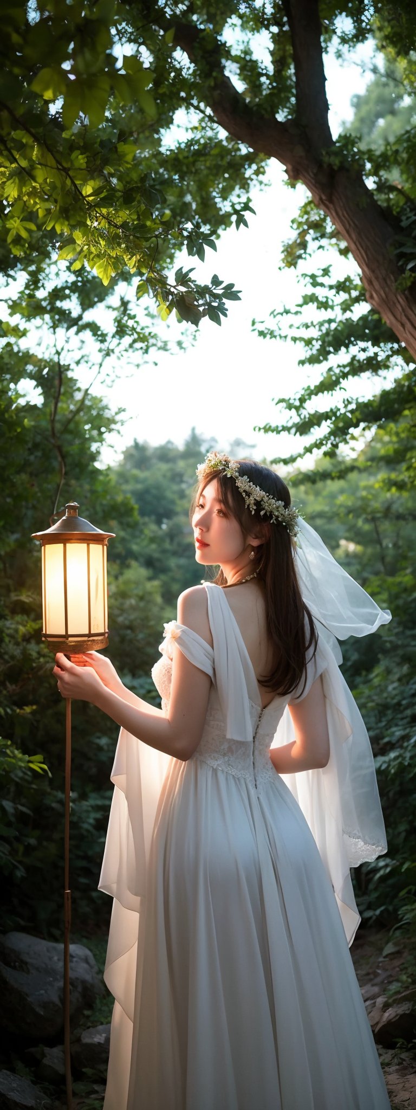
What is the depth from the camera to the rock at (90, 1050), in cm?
332.4
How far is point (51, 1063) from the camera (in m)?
3.115
